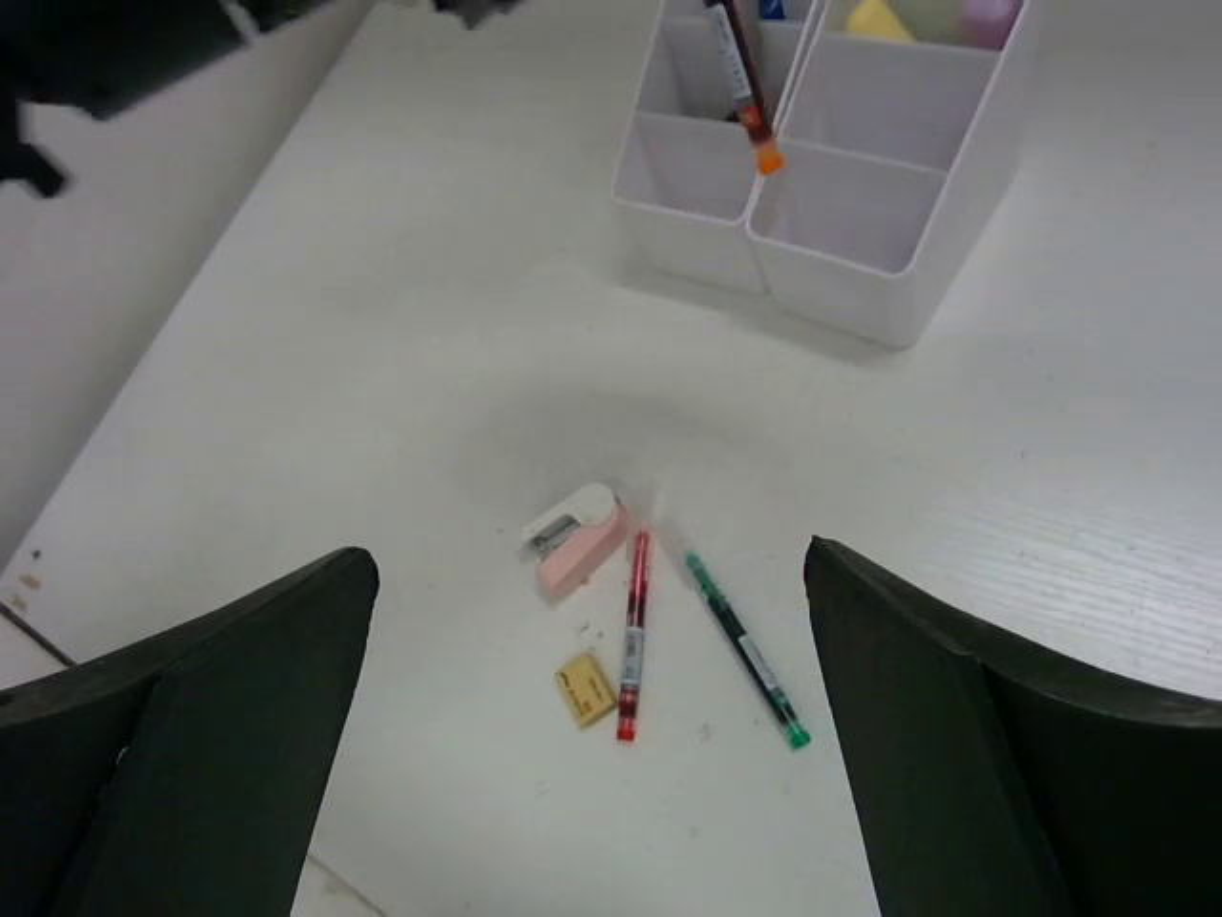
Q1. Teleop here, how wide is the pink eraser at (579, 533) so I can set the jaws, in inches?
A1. It measures about 2.3 inches.

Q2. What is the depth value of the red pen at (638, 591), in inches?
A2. It's roughly 16.4 inches from the lens.

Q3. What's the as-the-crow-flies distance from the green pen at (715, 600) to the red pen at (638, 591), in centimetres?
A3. Around 4.4 centimetres.

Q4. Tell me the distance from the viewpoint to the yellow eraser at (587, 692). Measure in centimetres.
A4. The depth is 40.0 centimetres.

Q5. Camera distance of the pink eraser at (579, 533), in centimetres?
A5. Depth: 42.5 centimetres.

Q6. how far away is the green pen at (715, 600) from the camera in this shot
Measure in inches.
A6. 15.7 inches from the camera.

